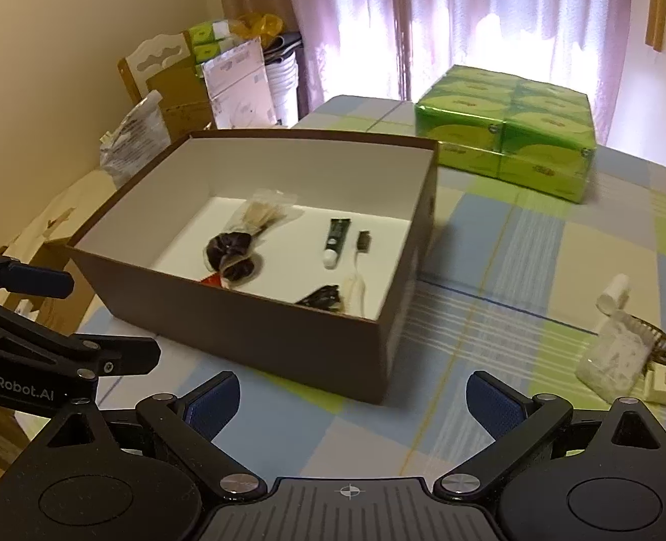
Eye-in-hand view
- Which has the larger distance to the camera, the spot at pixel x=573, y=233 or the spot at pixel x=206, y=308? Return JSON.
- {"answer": "spot at pixel x=573, y=233"}
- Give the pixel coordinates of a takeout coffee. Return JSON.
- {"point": null}
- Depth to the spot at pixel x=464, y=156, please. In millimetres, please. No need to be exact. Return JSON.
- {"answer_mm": 495}
